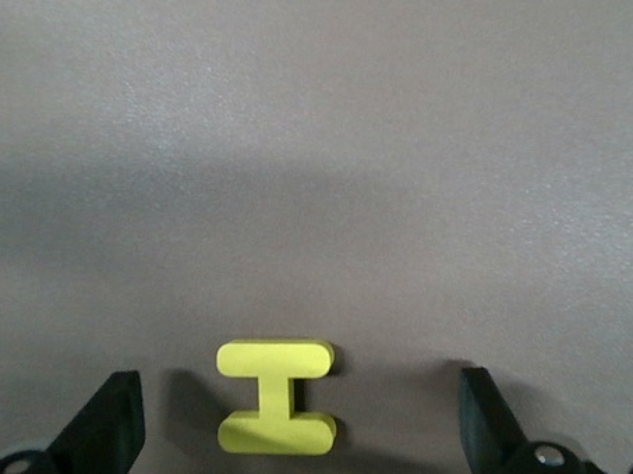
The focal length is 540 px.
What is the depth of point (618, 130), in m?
0.147
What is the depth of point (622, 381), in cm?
14.3
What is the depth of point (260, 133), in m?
0.160
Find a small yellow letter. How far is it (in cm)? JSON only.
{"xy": [271, 430], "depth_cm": 14.6}
